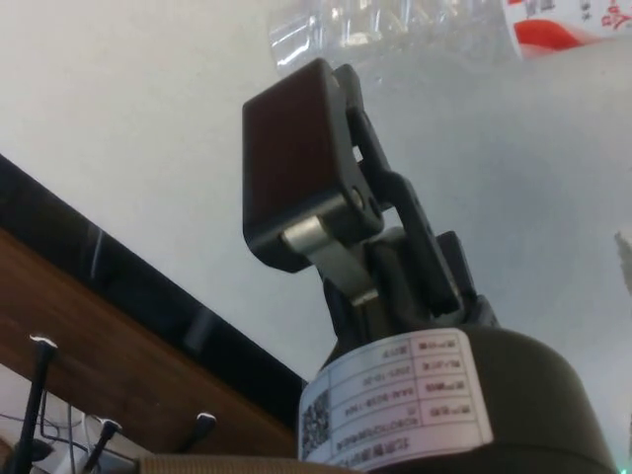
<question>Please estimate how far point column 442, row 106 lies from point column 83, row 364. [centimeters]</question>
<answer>They're about 73.2cm apart.</answer>
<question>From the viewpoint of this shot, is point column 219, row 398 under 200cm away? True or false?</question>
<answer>true</answer>
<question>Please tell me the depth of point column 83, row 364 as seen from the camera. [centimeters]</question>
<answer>The camera is 89.1cm from point column 83, row 364.</answer>
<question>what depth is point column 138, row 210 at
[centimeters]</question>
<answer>I'd estimate 50.5cm.</answer>
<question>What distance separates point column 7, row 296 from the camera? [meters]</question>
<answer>0.786m from the camera.</answer>
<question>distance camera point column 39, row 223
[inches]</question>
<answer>I'd say 26.1in.</answer>
